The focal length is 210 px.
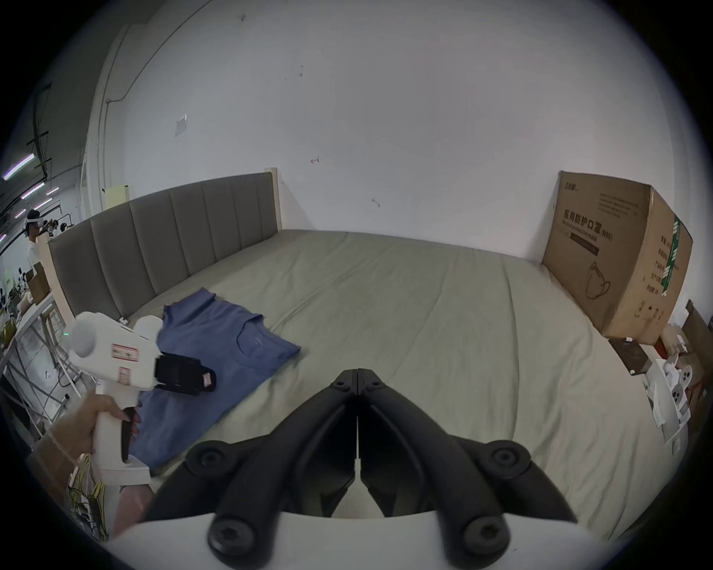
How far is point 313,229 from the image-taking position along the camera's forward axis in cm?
115.9

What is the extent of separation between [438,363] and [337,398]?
317mm

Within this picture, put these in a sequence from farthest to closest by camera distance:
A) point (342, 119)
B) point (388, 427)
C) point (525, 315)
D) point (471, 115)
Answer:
point (342, 119) > point (471, 115) > point (525, 315) > point (388, 427)

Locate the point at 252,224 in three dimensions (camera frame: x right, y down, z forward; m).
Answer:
(-0.522, -0.305, 0.949)

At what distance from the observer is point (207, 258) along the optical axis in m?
0.73

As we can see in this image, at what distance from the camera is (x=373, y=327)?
0.43m

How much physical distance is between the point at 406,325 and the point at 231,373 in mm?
357

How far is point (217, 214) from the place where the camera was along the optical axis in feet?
2.41

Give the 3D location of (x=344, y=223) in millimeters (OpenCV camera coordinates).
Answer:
(-64, -330, 1092)

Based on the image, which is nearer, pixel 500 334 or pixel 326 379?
pixel 326 379

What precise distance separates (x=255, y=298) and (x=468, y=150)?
1.02 meters

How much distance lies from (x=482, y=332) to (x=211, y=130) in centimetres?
190.2

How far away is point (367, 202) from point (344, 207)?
12.7 cm

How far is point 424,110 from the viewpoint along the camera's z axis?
702 millimetres

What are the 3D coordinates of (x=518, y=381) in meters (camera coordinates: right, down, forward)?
(0.294, 0.175, 0.282)

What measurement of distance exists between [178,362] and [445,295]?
1.948 feet

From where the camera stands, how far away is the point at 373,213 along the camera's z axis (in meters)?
1.02

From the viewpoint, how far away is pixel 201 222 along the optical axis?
668 millimetres

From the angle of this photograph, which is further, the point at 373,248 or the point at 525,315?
the point at 373,248

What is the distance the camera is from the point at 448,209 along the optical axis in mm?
893

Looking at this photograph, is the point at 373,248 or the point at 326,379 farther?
the point at 373,248

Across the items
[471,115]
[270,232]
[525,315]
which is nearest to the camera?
[525,315]

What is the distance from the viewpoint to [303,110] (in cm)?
84.0
